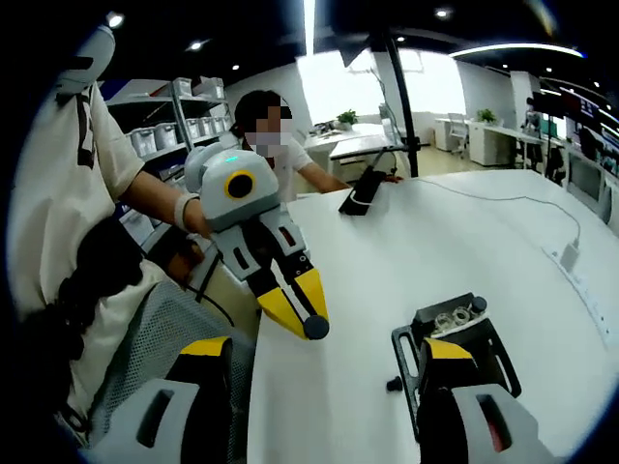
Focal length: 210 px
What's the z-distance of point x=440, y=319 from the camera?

18.2cm

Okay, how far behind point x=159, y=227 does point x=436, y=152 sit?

233.5cm

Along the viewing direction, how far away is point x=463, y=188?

49.6cm

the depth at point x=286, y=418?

16.8cm

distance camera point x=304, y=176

86.9cm

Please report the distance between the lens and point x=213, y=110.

274.3cm

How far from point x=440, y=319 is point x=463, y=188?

50.7cm

